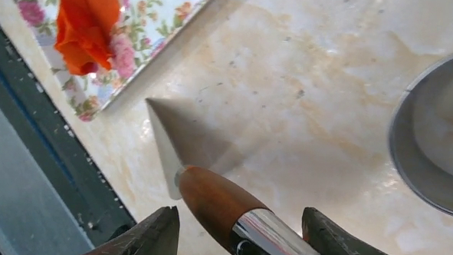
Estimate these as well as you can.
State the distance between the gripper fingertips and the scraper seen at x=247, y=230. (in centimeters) 3.8
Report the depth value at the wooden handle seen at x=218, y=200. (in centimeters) 13.1
